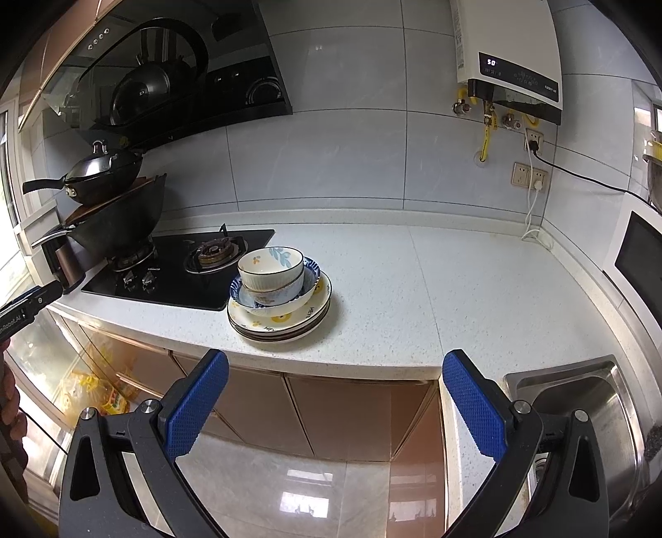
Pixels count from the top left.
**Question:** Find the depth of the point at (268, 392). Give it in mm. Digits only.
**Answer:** 513

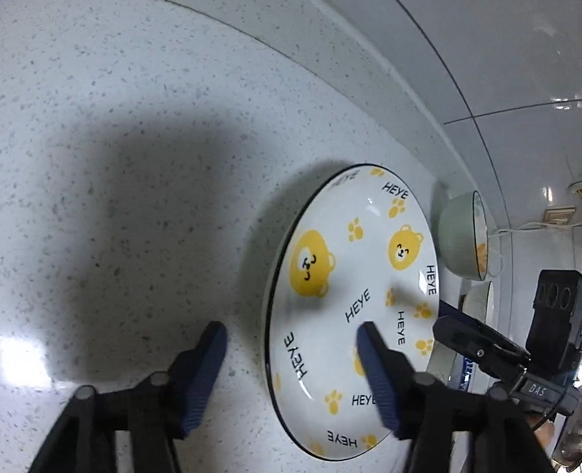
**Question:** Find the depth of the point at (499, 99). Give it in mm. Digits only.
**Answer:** 174

